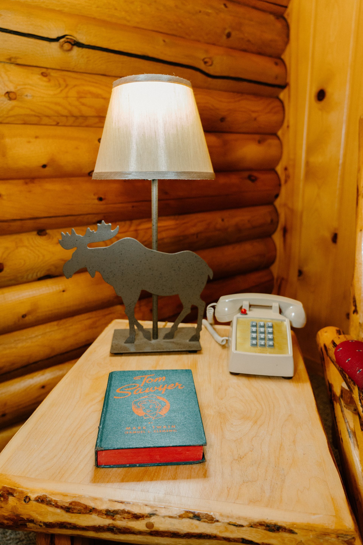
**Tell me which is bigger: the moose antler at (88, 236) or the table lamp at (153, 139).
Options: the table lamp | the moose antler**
the table lamp

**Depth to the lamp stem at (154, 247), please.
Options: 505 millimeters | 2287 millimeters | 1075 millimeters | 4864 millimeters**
1075 millimeters

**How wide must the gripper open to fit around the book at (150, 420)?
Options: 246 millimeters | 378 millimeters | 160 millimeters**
160 millimeters

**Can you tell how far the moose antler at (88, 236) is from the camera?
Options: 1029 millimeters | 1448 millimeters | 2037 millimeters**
1029 millimeters

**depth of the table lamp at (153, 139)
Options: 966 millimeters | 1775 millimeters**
966 millimeters

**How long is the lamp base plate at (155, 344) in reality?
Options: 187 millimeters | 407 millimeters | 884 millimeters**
187 millimeters

